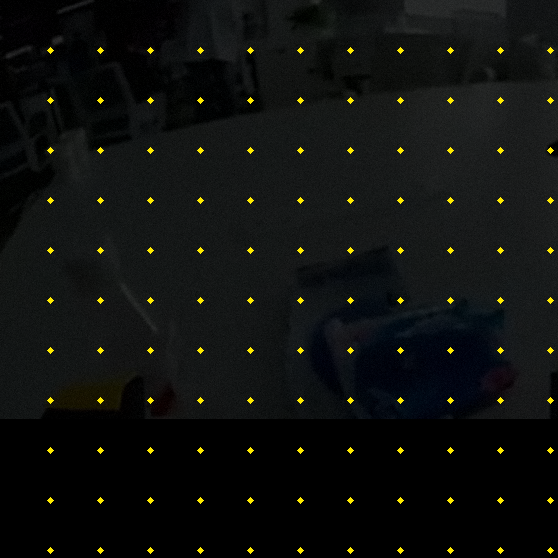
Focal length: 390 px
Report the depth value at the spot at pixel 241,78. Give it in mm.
2916 millimeters
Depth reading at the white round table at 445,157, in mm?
627 millimeters
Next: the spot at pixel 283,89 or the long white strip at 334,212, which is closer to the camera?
the long white strip at 334,212
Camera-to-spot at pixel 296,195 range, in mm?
578 millimeters
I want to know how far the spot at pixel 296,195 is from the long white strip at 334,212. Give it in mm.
80 millimeters
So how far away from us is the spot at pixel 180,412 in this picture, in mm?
214 millimeters
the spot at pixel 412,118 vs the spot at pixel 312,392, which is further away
the spot at pixel 412,118
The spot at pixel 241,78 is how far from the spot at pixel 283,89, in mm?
389 millimeters
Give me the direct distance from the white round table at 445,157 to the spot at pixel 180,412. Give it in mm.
583 millimeters
